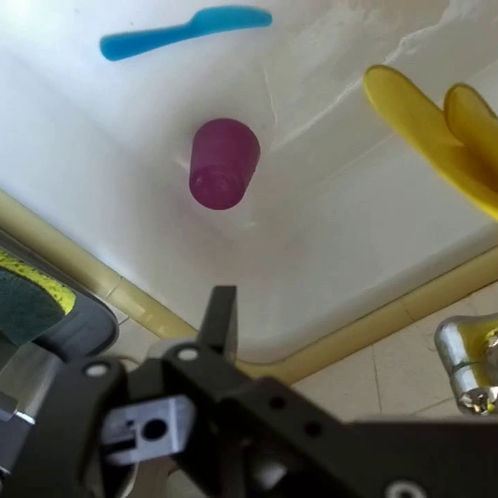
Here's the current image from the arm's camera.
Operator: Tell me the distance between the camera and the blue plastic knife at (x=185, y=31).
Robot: around 0.50 metres
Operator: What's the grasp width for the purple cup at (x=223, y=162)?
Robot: around 0.07 metres
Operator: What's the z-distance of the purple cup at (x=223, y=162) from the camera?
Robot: around 0.51 metres
